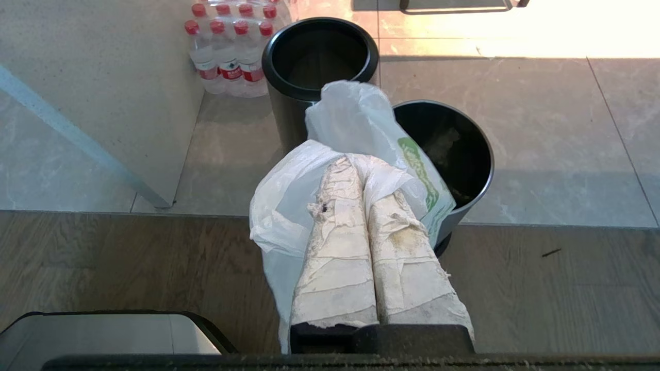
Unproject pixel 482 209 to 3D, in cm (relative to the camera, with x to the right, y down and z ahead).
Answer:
(35.8, 5.5, 78.5)

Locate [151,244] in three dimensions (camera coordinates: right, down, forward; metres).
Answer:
(-0.415, 0.135, 0.775)

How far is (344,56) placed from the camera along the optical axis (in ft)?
2.190

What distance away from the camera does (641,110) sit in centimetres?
90.3

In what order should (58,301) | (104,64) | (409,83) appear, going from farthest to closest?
(409,83) → (58,301) → (104,64)

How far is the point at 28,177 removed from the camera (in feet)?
2.858

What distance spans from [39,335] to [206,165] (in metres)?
0.490

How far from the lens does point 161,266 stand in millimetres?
752

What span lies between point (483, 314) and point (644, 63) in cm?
92.8

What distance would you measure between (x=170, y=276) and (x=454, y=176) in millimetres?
634

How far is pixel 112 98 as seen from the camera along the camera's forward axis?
0.601 meters

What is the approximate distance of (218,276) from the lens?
73.5 cm

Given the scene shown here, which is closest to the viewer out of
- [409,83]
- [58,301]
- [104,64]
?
[104,64]

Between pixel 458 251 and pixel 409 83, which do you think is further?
pixel 409 83

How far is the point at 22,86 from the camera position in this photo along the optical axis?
44.7 cm

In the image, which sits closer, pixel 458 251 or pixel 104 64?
pixel 104 64

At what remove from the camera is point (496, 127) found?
88.6 centimetres

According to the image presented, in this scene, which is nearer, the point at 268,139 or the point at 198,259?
the point at 198,259

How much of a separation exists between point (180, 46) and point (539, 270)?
3.260ft

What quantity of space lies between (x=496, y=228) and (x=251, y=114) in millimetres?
696

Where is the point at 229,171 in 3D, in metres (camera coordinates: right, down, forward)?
(-0.258, -0.038, 0.854)

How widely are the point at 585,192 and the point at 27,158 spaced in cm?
144.0

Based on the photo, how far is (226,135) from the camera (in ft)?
2.973
